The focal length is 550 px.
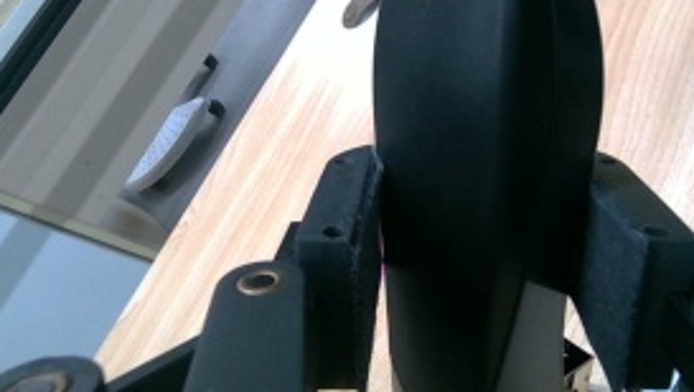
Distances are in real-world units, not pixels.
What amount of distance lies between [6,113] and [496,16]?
1419 millimetres

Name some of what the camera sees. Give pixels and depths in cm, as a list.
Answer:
- stapler [489, 98]: 6.6 cm

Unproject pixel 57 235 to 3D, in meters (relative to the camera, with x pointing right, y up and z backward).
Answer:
(-0.654, -0.087, -1.350)

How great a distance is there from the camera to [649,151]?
0.832ft

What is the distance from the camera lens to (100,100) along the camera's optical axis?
4.484ft

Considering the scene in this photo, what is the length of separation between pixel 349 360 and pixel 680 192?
221 millimetres

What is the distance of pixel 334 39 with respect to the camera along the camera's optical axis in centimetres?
50.6

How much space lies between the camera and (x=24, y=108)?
1.277 metres

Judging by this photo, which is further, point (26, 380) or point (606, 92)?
point (606, 92)

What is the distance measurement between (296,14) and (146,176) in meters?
0.739

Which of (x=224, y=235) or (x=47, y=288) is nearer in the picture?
(x=224, y=235)

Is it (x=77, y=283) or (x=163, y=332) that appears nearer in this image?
(x=163, y=332)

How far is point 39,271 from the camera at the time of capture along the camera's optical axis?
52.89 inches

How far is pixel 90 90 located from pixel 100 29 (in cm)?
14.3

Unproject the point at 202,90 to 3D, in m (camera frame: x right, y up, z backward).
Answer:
(-0.536, 0.400, -2.131)

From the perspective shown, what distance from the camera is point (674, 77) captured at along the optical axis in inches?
10.17

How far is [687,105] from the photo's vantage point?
0.249m

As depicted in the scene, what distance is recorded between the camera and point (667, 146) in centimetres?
24.8
